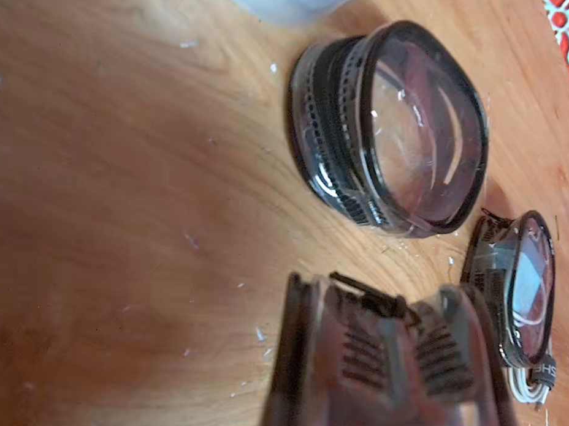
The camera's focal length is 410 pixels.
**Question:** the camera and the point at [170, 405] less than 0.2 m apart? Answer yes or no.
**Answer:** yes

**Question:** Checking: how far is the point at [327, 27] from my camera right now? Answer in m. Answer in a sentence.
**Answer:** The camera sees the point at [327, 27] at a depth of 0.191 m.

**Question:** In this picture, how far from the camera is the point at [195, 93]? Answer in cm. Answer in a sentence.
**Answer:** The distance from the camera to the point at [195, 93] is 14.6 cm.

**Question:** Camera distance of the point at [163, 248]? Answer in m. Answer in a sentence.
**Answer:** The z-distance from the camera to the point at [163, 248] is 0.133 m.

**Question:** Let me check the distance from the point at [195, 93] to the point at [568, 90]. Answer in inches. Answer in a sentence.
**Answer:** In the real scene, the point at [195, 93] and the point at [568, 90] are separated by 20.2 in, point to point.

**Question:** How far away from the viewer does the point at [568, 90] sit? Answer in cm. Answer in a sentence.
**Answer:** The depth of the point at [568, 90] is 46.6 cm.

